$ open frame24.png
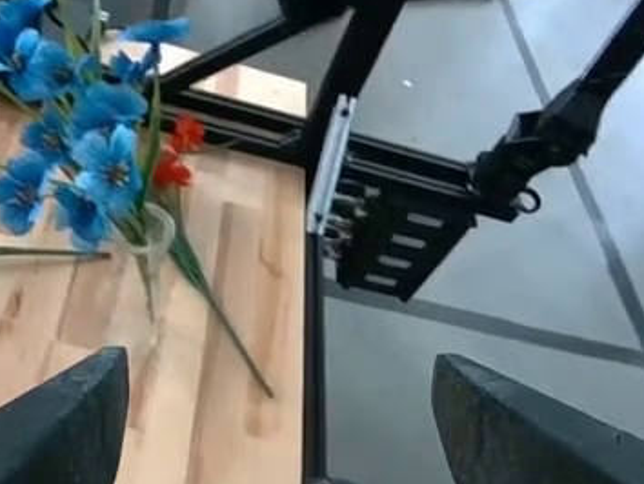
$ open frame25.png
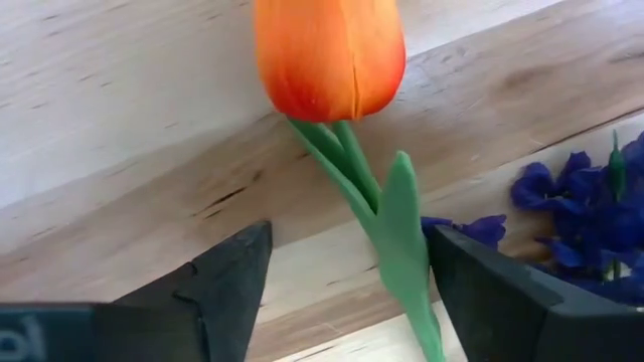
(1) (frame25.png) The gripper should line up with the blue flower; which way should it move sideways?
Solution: right
